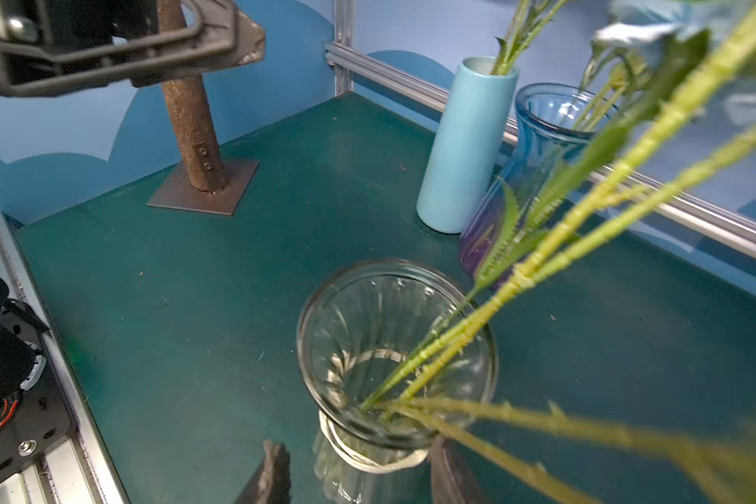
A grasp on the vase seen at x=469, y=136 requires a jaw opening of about 8.2 centimetres.
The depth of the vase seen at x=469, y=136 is 41.3 centimetres.
